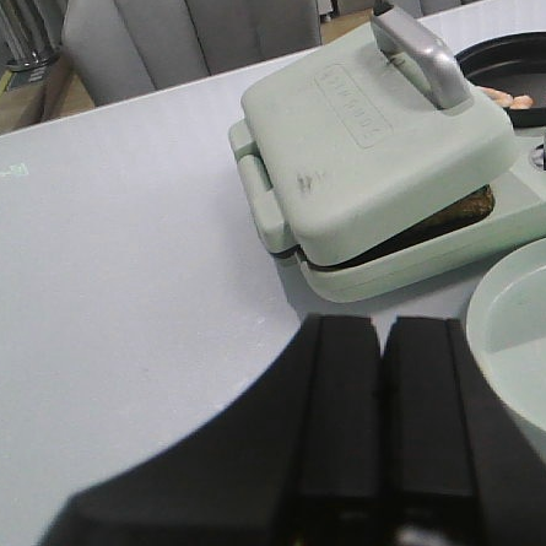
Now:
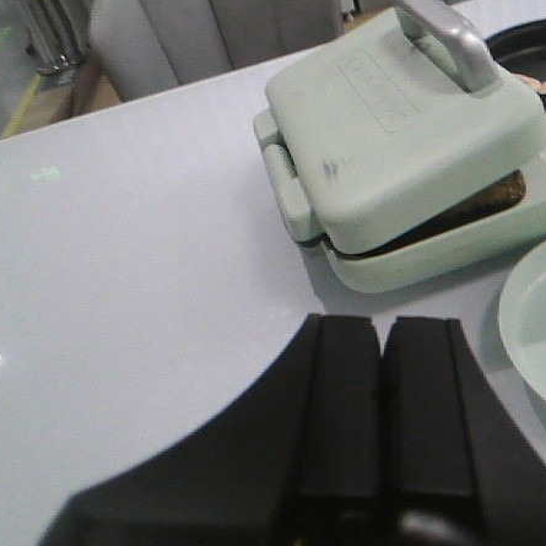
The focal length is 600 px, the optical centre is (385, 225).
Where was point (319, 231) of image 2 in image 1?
[293, 243]
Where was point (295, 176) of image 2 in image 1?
[269, 188]
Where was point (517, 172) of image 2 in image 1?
[486, 186]
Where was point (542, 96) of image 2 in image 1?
[513, 111]
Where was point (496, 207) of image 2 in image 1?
[466, 220]
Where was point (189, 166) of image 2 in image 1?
[165, 172]
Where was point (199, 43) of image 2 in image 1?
[175, 46]
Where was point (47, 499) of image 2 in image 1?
[22, 507]
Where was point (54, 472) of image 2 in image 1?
[29, 480]
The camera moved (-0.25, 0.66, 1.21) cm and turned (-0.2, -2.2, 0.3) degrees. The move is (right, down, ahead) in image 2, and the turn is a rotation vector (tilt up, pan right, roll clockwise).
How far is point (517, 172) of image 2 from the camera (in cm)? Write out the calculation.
Same point in image 1: (486, 186)
Lens distortion: small
Without the rotation = (486, 186) rotated by (0.2, 2.2, -0.3) degrees = (510, 183)
Disparity in y = 183 − 172 = 11 px
Pixels from centre = 183 − 225 = -42 px
Depth = (focal length × move down − pixels from centre × move ahead) / disparity = (600 × 0.66 − (-42) × 1.21) / 11 = (396 − (-50.82)) / 11 = 446.82 / 11 = 40.6 cm
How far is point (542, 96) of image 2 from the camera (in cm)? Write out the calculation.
Same point in image 1: (513, 111)
Lens distortion: small
Without the rotation = (513, 111) rotated by (0.2, 2.2, -0.3) degrees = (537, 107)
Disparity in y = 107 − 96 = 11 px
Pixels from centre = 107 − 225 = -118 px
Depth = (focal length × move down − pixels from centre × move ahead) / disparity = (600 × 0.66 − (-118) × 1.21) / 11 = (396 − (-142.78)) / 11 = 538.78 / 11 = 49.0 cm
